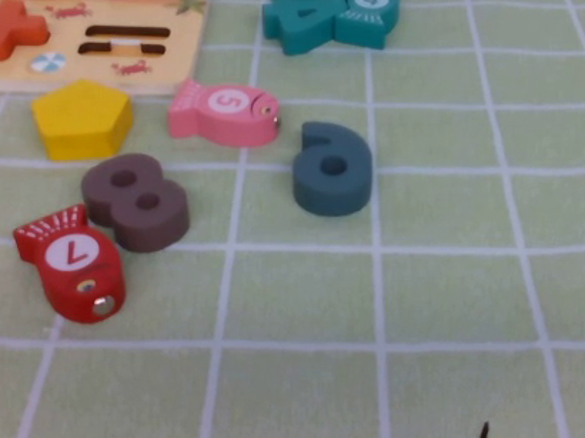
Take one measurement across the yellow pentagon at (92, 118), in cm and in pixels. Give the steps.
True size ≈ 4.2 cm
Edges: (38, 134), (131, 108)
Size in pixels = √((131 - 38)² + (134 - 108)²) = 97 px
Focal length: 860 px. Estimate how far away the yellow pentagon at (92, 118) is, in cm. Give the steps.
Depth = focal length · true size / size in pixels = 860 · 4.2 / 97 = 37.2 cm
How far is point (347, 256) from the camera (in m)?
0.352
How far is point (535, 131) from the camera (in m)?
0.418
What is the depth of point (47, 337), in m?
0.314
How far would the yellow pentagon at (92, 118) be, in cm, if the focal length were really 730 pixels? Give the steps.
Depth = focal length · true size / size in pixels = 730 · 4.2 / 97 = 31.6 cm
